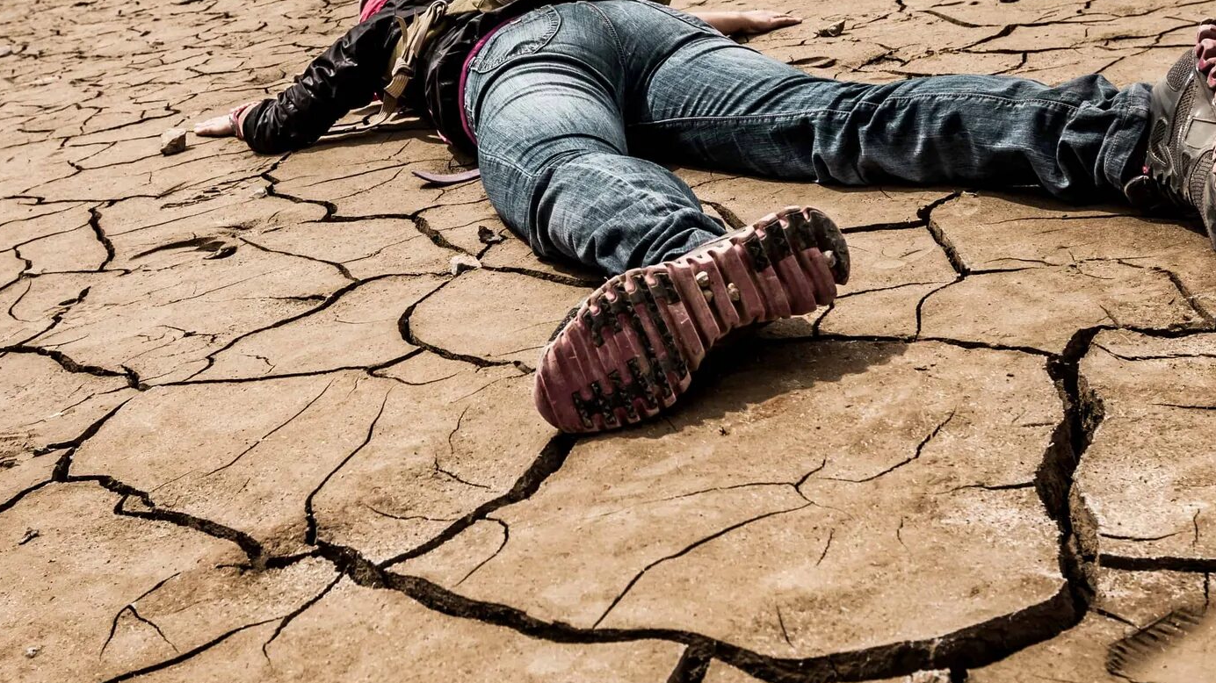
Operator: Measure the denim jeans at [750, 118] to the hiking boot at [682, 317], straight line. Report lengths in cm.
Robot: About 46.0 centimetres
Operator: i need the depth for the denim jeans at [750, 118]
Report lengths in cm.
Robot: About 146.6 centimetres
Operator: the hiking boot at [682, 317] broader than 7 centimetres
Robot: Yes
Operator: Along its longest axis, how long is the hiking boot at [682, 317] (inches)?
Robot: About 11.0 inches
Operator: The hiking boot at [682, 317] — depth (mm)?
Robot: About 1062 millimetres
